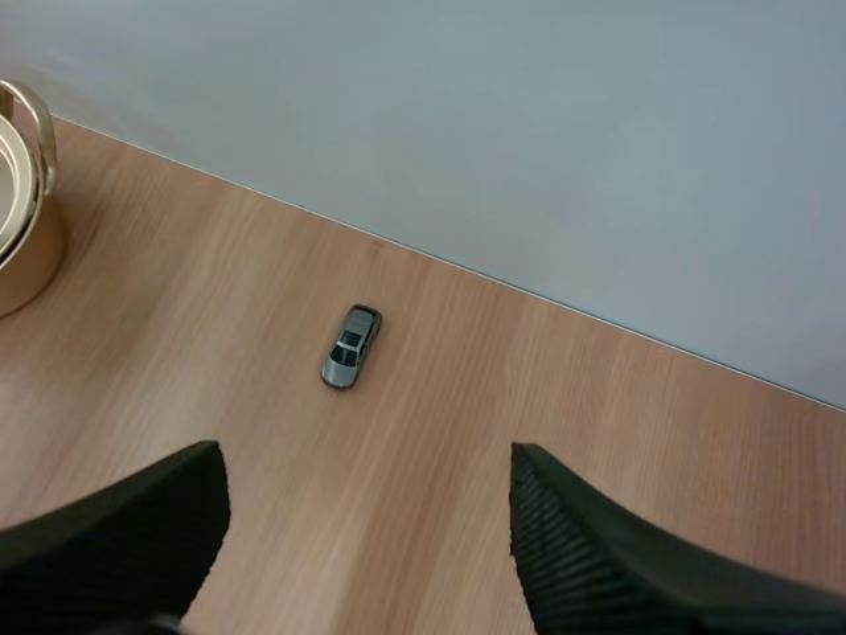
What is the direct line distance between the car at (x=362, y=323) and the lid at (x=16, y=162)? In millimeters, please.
roughly 258 mm
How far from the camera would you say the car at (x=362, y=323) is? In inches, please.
15.0 in.
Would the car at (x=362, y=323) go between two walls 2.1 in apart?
yes
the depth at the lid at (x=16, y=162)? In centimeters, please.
Looks like 34.4 cm.
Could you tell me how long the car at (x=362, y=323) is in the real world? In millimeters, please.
Approximately 63 mm.
